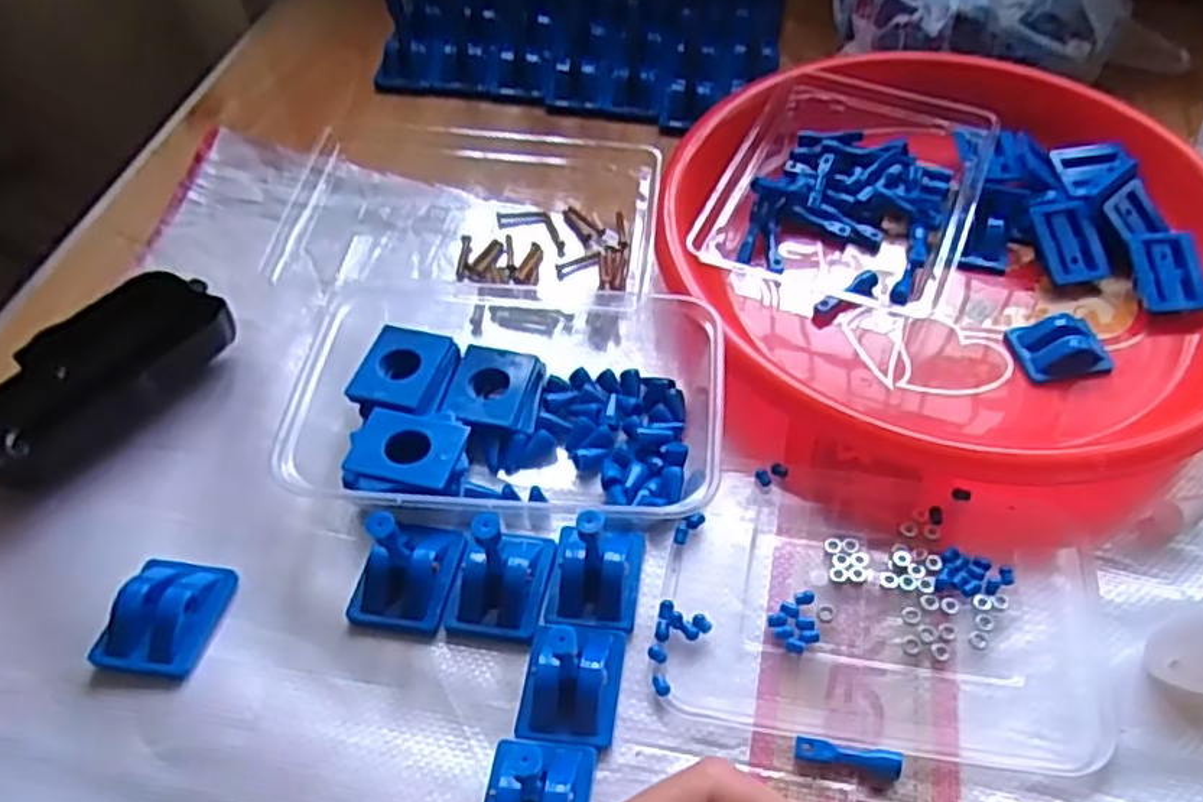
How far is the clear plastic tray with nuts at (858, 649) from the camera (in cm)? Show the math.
Edge pixels: (658, 588), (1106, 658)
Physical size ≈ 17.7 cm
Size in pixels = √((1106 − 658)² + (658 − 588)²) = 453 px
Focal length ≈ 850 px
Distance from the camera = focal length × physical size ÷ size in pixels = 850 × 17.7 ÷ 453 = 33.2 cm
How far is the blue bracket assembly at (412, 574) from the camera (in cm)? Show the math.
Edge pixels: (389, 512), (367, 628)
Physical size ≈ 4.3 cm
Size in pixels = √((389 − 367)² + (628 − 512)²) = 118 px
Distance from the camera = focal length × physical size ÷ size in pixels = 850 × 4.3 ÷ 118 = 31.0 cm
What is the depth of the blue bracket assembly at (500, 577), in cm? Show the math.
Edge pixels: (496, 512), (462, 636)
Physical size ≈ 4.7 cm
Size in pixels = √((496 − 462)² + (636 − 512)²) = 129 px
Distance from the camera = focal length × physical size ÷ size in pixels = 850 × 4.7 ÷ 129 = 31.0 cm
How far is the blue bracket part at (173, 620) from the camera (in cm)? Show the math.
Edge pixels: (89, 661), (238, 575)
Physical size ≈ 6.2 cm
Size in pixels = √((238 − 89)² + (661 − 575)²) = 172 px
Distance from the camera = focal length × physical size ÷ size in pixels = 850 × 6.2 ÷ 172 = 30.6 cm
